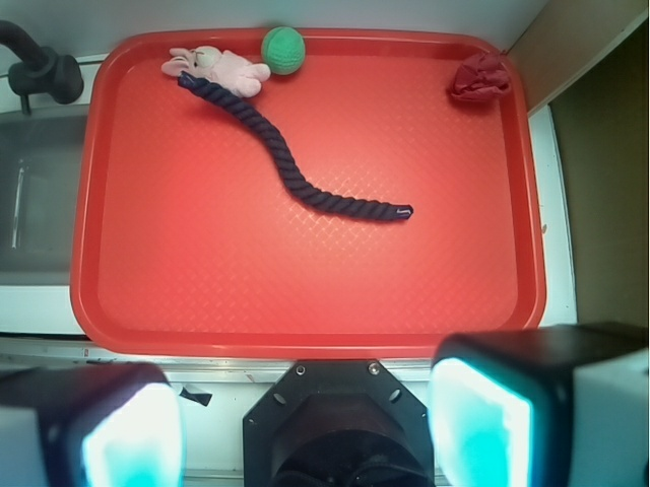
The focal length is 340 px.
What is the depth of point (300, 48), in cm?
29.4
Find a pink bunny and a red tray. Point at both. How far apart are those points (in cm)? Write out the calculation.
Pink bunny: pixel (218, 69), depth ≈ 28.7 cm
Red tray: pixel (306, 294), depth ≈ 29.6 cm
Difference across the image ≈ 21.2 cm
Depth difference = 29.6 - 28.7 = 0.9 cm
Straight-line distance = √(difference across the image² + depth difference²) = √(21.2² + 0.9²) = 21.2 cm
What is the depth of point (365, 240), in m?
0.30
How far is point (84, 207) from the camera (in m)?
0.29
